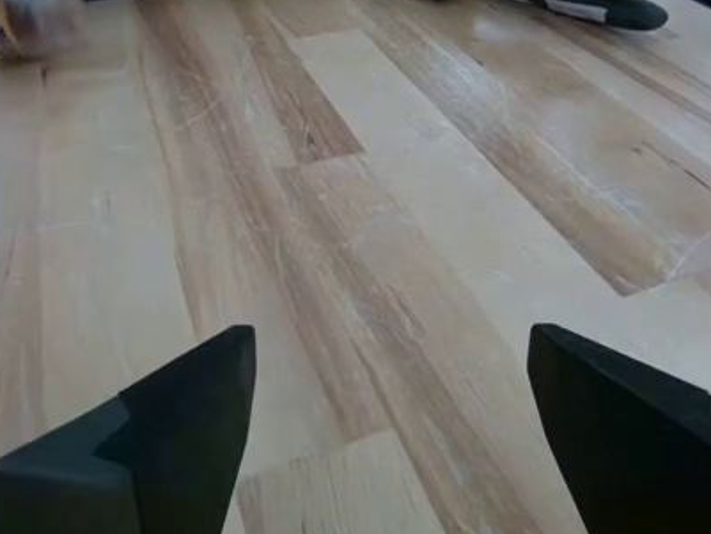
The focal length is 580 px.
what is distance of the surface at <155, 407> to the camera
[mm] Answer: 72 mm
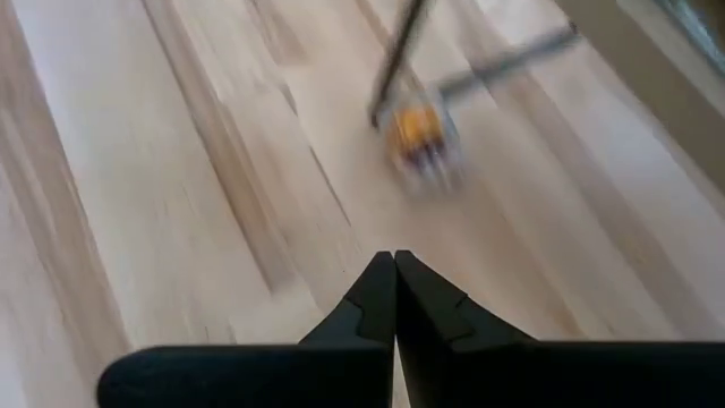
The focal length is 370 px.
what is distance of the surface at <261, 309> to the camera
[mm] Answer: 193 mm
